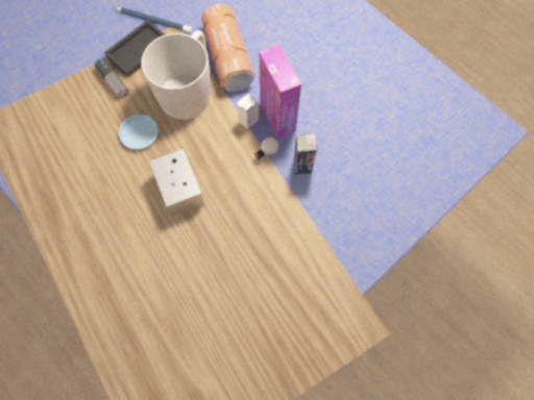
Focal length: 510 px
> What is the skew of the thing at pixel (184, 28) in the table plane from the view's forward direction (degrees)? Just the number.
72
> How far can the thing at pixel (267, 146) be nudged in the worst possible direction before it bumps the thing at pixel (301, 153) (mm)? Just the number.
26
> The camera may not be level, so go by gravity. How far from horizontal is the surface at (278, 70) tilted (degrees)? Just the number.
0
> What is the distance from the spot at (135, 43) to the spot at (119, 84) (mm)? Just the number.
91
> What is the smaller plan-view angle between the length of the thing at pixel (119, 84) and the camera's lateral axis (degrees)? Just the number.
52
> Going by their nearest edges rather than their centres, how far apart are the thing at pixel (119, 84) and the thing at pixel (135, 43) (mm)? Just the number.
7
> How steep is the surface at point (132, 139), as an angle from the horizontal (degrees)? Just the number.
1
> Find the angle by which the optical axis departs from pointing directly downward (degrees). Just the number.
21
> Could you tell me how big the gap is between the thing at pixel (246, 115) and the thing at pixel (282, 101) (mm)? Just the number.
14
